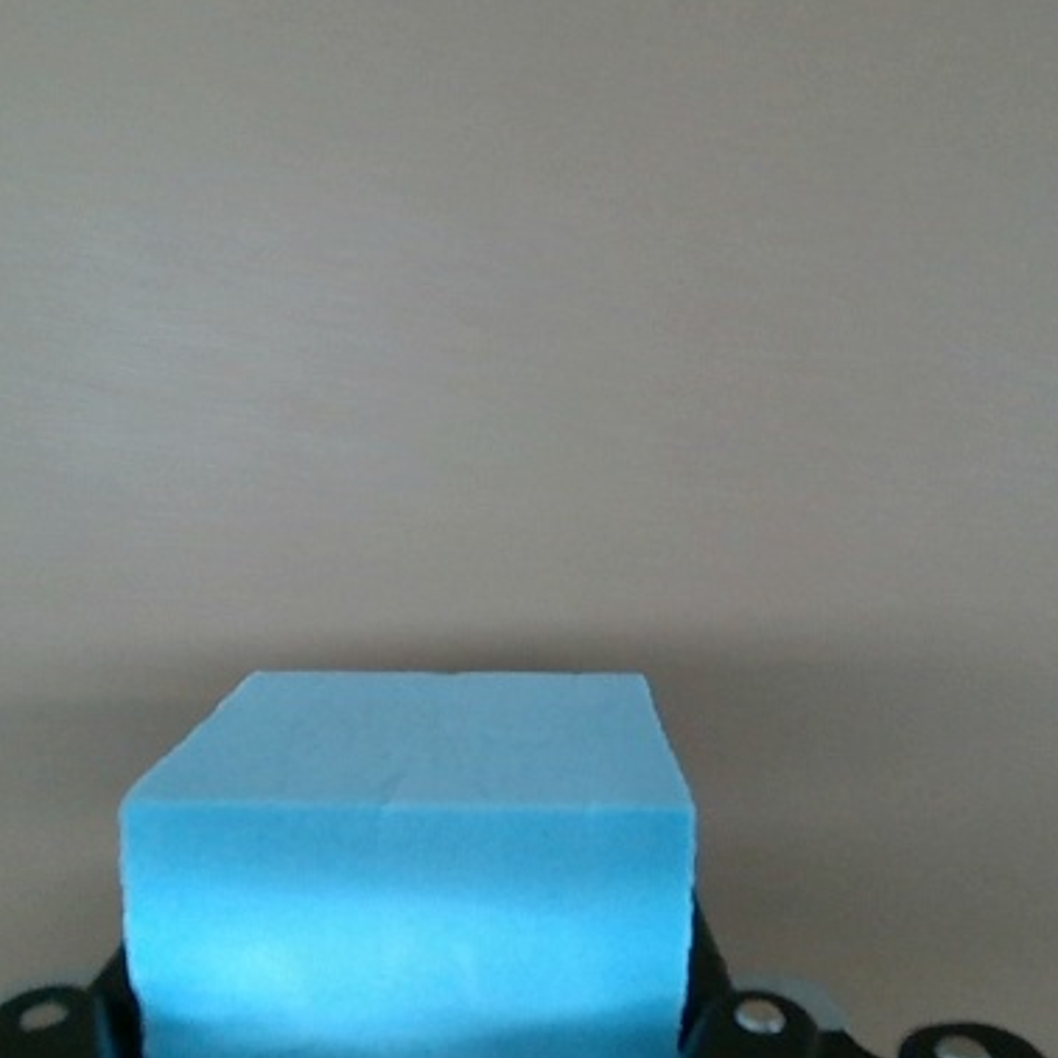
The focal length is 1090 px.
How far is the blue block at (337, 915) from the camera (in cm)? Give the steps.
Actual span ≈ 6.3 cm
Endpoints: (124, 915), (689, 915)
Span in the image = 689 - 124 = 565 px
Depth = focal length · actual span / span in the image = 1090 · 6.3 / 565 = 12.2 cm
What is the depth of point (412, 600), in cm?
25.0
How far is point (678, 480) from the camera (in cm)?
25.7
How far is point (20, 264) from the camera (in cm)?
24.0
